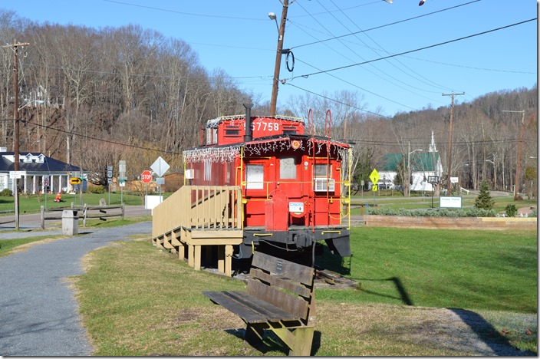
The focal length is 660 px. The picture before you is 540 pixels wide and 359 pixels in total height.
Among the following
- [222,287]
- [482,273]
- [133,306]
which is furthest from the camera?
[482,273]

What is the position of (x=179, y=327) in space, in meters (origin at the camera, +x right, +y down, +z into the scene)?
(-1.21, 1.99, 8.86)

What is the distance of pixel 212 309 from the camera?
33.1 ft

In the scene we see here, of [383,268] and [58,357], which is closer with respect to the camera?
[58,357]

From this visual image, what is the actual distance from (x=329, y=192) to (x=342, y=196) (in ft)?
1.75

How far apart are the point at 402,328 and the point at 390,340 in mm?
698

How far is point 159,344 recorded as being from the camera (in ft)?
26.8

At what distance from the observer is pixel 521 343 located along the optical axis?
7.76 meters

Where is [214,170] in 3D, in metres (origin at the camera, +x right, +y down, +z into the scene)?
(-1.67, -0.26, 19.81)

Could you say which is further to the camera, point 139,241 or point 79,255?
point 139,241

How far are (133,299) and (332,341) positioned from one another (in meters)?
4.13

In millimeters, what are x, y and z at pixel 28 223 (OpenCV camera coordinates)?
(-13175, 2409, 36094)

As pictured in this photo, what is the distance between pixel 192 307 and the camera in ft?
33.4

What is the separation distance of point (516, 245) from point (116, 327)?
68.0ft

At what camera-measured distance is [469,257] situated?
75.5ft

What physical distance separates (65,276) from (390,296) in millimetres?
7506

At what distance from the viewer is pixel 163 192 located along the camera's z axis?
66312mm

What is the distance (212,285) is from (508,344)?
7214mm

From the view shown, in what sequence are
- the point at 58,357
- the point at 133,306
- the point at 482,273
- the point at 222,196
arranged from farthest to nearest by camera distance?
the point at 482,273, the point at 222,196, the point at 133,306, the point at 58,357

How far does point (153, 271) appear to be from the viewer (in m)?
14.7

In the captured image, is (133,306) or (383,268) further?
(383,268)

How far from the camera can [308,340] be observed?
7.06 meters

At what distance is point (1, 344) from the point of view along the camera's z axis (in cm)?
833
